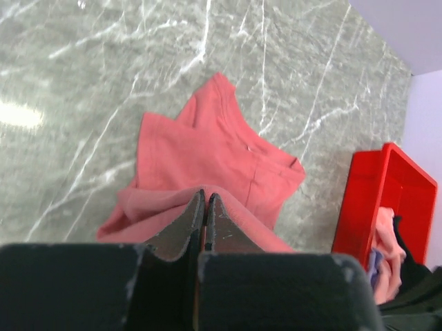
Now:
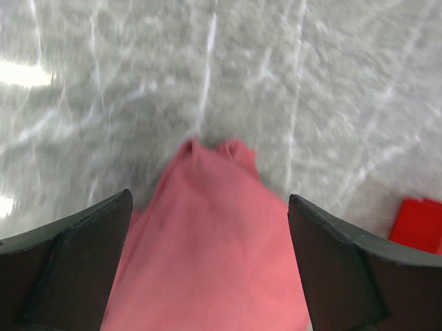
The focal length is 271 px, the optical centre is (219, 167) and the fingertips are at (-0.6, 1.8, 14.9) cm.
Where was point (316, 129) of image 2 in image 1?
[280, 78]
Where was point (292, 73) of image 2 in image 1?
[260, 35]
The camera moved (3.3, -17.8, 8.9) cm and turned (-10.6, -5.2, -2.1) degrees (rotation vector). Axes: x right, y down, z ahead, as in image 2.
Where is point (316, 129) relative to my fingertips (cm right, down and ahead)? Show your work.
Match in image 1: (280, 78)
Lens distortion: small
With the camera's turn undone = (280, 78) rotated by (10.6, 5.2, 2.1) degrees = (318, 18)
Parallax in y = 18 - 129 = -111 px
Pixels from centre = 18 - 167 = -149 px
Depth = (focal length * move down - pixels from centre * move ahead) / parallax = (271 * (-17.8) - (-149) * 8.9) / (-111) = (-4823.8 - (-1326.1)) / (-111) = -3497.7 / (-111) = 31.5 cm
Right of the camera = (x - centre x) * depth / focal length = (316 - 219) * 31.5 / 271 = 11.3 cm
Down from the camera = (y - centre y) * depth / focal length = (129 - 167) * 31.5 / 271 = -4.4 cm
From the fingertips = (right, down, depth) - fingertips = (11.3, -4.4, 31.5) - (-0.6, 1.8, 14.9) = (11.9, -6.2, 16.6) cm
Between the fingers? no
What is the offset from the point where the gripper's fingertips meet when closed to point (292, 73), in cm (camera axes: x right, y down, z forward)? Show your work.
Match in image 1: (260, 35)
Lens distortion: small
With the camera's turn undone = (260, 35) rotated by (10.6, 5.2, 2.1) degrees = (299, -35)
Parallax in y = -35 - 73 = -108 px
Pixels from centre = -35 - 167 = -202 px
Depth = (focal length * move down - pixels from centre * move ahead) / parallax = (271 * (-17.8) - (-202) * 8.9) / (-108) = (-4823.8 - (-1797.8)) / (-108) = -3026 / (-108) = 28.0 cm
Right of the camera = (x - centre x) * depth / focal length = (292 - 219) * 28.0 / 271 = 7.5 cm
Down from the camera = (y - centre y) * depth / focal length = (73 - 167) * 28.0 / 271 = -9.7 cm
From the fingertips = (right, down, depth) - fingertips = (7.5, -9.7, 28.0) - (-0.6, 1.8, 14.9) = (8.1, -11.5, 13.1) cm
Between the fingers? no
